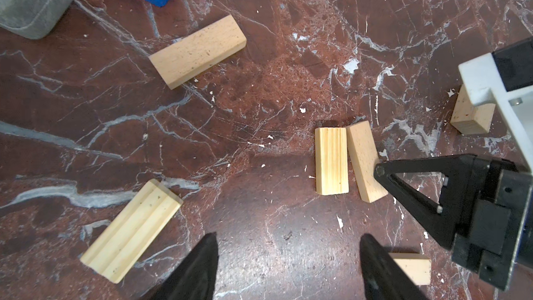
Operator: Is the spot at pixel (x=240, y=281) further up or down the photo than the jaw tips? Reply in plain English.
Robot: In the photo, the spot at pixel (x=240, y=281) appears further down.
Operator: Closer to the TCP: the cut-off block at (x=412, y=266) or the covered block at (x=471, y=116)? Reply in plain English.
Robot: It would be the cut-off block.
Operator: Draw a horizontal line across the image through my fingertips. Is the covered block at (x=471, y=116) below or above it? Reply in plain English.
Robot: In the image, the covered block at (x=471, y=116) is above the fingertips.
